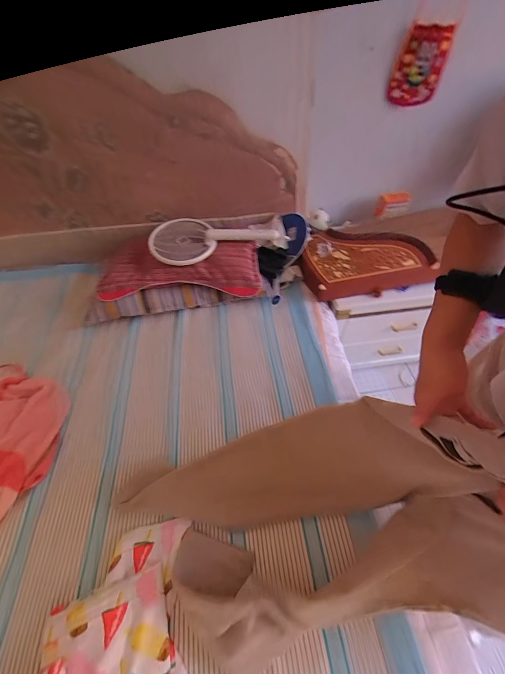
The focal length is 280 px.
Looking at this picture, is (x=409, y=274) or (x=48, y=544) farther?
(x=409, y=274)

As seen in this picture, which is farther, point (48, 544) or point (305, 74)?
point (305, 74)

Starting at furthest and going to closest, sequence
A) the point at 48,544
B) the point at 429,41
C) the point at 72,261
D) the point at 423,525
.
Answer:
1. the point at 72,261
2. the point at 429,41
3. the point at 48,544
4. the point at 423,525

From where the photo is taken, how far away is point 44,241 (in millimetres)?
997

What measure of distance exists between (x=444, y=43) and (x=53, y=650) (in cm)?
162.1

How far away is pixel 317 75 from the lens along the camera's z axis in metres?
0.741

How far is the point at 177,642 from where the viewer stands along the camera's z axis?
0.508 metres

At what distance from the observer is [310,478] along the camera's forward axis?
582 mm

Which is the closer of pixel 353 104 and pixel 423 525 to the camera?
pixel 423 525

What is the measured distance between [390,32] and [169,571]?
1.552 m

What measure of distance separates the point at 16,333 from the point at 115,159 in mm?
684

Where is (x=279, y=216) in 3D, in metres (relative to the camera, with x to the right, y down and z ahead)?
(0.101, -0.457, 1.067)

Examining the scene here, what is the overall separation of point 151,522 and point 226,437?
13.25 inches

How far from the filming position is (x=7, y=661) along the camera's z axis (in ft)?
1.564

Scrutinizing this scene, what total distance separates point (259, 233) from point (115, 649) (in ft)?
3.312

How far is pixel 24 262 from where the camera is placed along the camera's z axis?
1.059m

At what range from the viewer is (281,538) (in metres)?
0.581

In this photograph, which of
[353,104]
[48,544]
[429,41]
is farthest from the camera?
[353,104]

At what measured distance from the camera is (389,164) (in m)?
1.039

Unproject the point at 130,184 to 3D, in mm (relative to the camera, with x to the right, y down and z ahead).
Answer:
(-393, -490, 904)

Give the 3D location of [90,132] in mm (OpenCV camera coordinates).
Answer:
(-448, -566, 779)

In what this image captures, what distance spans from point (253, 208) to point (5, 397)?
3.154 ft

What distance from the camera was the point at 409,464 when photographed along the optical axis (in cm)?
48.3
